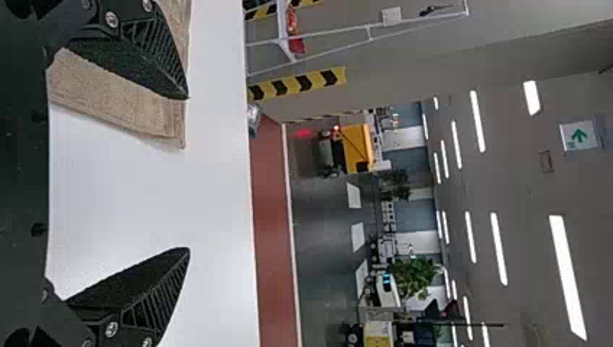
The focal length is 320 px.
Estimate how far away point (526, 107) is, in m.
3.831
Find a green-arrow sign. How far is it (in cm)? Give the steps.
Position in the image: (579, 135)
Opposite edges: (577, 121), (581, 150)
Span in the image = √((581 - 577)² + (150 - 121)²) = 29 px
Actual span ≈ 23.6 cm
Distance = focal length · actual span / span in the image = 320 · 23.6 / 29 = 260.4 cm
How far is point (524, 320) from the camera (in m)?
4.781
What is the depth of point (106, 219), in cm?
29.6
